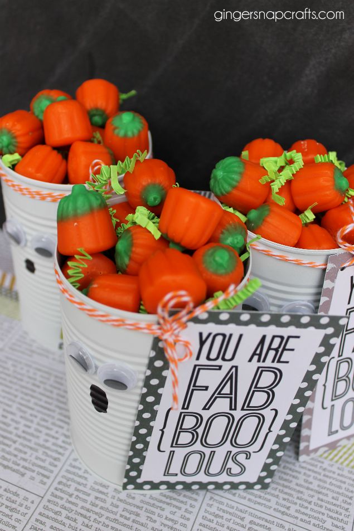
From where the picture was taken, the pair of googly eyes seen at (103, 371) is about 257 millimeters away.
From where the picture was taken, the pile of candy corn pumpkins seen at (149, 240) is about 258 millimeters away.
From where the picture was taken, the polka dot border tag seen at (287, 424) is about 276 millimeters away.
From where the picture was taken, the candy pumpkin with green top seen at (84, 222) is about 258 millimeters away.
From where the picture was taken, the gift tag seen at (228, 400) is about 265 millimeters away.
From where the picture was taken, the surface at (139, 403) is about 262 millimeters away.
